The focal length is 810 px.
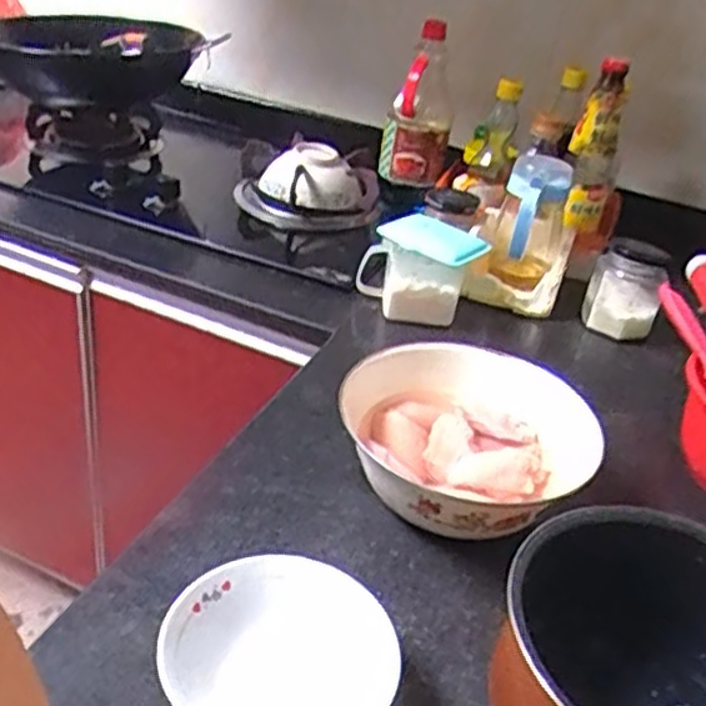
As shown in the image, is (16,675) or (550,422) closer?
(16,675)

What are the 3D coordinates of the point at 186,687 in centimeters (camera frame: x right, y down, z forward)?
(-10.0, 20.2, 48.1)

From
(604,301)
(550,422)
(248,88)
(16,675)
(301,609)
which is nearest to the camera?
(16,675)

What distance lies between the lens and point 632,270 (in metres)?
0.938

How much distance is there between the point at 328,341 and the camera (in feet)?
2.992

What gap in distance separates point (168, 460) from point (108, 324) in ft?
0.655

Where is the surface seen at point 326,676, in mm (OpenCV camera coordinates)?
(-17, 204, 505)

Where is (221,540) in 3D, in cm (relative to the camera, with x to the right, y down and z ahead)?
(-10.4, 14.9, 63.7)

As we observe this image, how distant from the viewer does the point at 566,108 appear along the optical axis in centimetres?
103.8

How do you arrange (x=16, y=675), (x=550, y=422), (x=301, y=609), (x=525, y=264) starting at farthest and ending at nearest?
(x=525, y=264)
(x=550, y=422)
(x=301, y=609)
(x=16, y=675)

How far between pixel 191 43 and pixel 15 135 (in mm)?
492

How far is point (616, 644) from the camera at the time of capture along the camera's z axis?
0.604 metres

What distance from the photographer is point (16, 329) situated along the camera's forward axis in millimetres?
1120

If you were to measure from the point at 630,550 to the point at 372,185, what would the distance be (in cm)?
68.1

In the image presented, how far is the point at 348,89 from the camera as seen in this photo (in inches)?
53.49

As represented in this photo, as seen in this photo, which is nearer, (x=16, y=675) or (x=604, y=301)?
(x=16, y=675)

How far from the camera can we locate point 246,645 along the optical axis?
1.718ft

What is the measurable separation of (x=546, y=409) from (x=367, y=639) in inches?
11.49

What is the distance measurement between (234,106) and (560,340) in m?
0.732

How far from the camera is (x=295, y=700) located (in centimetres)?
48.9

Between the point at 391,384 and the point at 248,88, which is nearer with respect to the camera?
the point at 391,384

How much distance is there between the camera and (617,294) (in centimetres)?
95.9

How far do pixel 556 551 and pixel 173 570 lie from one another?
11.55 inches
